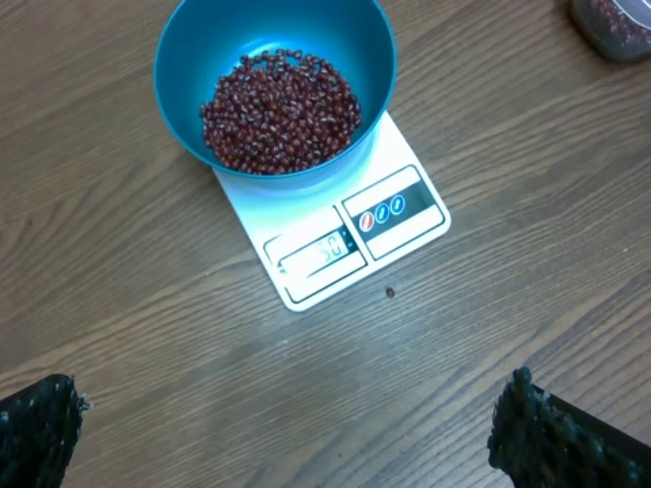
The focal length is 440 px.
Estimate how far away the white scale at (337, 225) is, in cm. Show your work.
Physical size ≈ 15.2 cm
Edge pixels: (254, 244), (417, 159)
Size in pixels = √((417 − 254)² + (244 − 159)²) = 184 px
Depth = focal length × physical size / size in pixels = 440 × 15.2 / 184 = 36.3 cm
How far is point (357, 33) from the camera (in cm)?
33.4
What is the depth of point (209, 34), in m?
0.347
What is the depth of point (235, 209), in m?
0.365
